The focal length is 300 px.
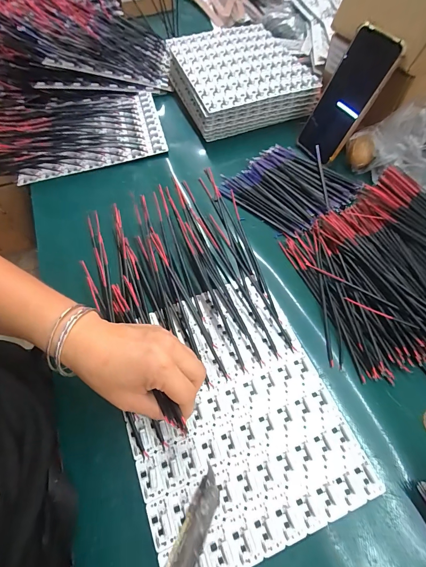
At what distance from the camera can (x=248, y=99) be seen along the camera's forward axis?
1.544ft

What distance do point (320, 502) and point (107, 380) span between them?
0.679ft

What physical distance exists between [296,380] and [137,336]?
16.9 cm

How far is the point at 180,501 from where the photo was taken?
26.0cm

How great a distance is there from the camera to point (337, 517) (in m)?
0.248

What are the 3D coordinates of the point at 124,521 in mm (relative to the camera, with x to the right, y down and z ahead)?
(-76, 204, 255)

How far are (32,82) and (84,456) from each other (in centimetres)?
66.6

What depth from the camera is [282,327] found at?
0.337 m

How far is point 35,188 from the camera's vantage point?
1.528 ft

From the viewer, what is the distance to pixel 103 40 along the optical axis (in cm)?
56.8

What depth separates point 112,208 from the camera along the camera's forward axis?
43.6 cm

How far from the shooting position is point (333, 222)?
388mm

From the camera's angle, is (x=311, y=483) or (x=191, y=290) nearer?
(x=311, y=483)

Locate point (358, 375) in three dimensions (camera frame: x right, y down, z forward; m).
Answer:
(0.150, 0.095, 0.307)

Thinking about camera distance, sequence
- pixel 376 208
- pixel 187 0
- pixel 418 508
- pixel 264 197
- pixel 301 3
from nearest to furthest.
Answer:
pixel 418 508
pixel 376 208
pixel 264 197
pixel 301 3
pixel 187 0

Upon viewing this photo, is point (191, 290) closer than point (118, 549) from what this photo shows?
No

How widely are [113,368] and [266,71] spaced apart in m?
0.531

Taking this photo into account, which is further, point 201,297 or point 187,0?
point 187,0

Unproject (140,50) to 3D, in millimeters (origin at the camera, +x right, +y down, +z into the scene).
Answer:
(-149, -481, 615)

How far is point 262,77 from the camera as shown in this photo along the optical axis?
19.41 inches

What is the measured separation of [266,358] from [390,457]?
0.451 feet

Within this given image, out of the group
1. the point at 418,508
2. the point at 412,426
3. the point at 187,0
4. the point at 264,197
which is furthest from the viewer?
the point at 187,0

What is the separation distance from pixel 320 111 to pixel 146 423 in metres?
0.492
